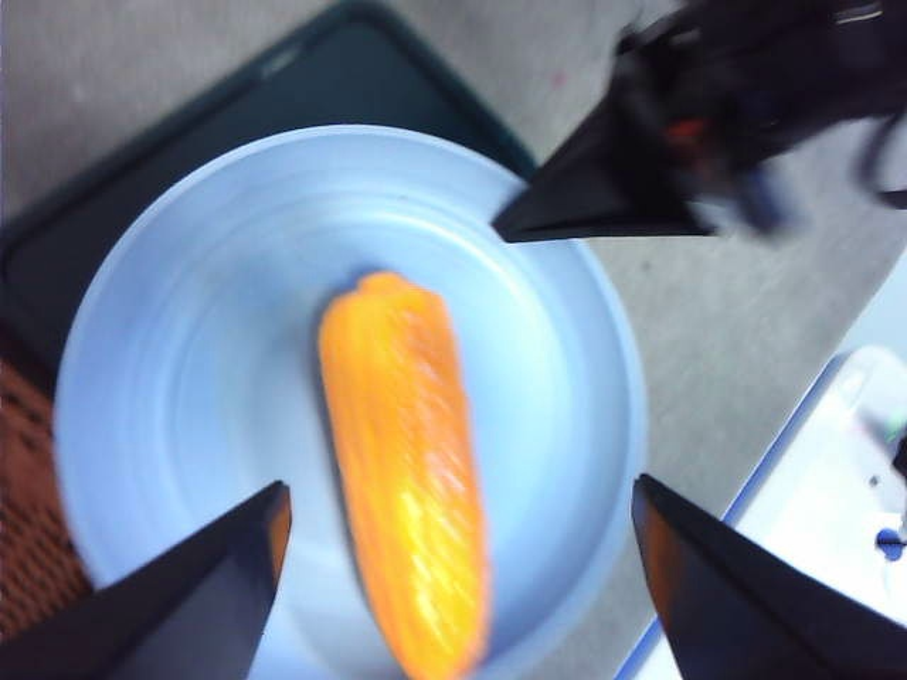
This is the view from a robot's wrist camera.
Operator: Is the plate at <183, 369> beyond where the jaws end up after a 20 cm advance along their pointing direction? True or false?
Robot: False
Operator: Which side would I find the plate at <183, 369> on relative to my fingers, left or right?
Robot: left
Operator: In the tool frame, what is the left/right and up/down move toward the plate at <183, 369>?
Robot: 10.7 cm to the left, then 2.5 cm down
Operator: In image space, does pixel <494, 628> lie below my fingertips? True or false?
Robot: True
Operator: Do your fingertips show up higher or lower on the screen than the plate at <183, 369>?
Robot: Lower
